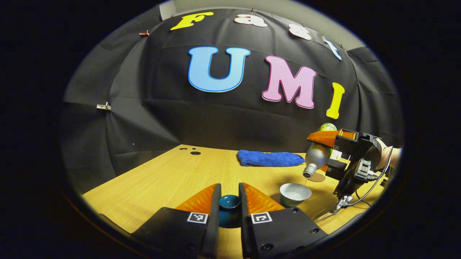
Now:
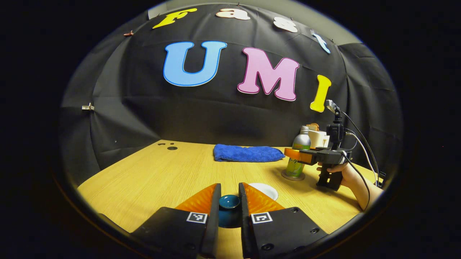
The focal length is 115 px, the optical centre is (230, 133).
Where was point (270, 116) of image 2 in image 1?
[291, 123]
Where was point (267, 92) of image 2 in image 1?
[289, 100]
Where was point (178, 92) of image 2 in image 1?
[203, 97]
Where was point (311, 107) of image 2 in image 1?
[327, 114]
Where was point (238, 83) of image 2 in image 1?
[262, 90]
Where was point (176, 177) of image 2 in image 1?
[208, 182]
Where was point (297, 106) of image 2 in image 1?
[315, 113]
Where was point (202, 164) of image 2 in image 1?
[230, 169]
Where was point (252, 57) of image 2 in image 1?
[274, 65]
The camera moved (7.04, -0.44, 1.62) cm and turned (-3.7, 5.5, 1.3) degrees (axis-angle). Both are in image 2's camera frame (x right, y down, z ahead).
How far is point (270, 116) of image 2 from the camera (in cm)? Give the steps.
Match in image 1: (291, 123)
Lens distortion: too large to triangulate
Depth by eye: about 64.0 cm
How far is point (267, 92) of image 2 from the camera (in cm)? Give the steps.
Match in image 1: (289, 100)
Lens distortion: too large to triangulate
Depth by eye: about 57.7 cm
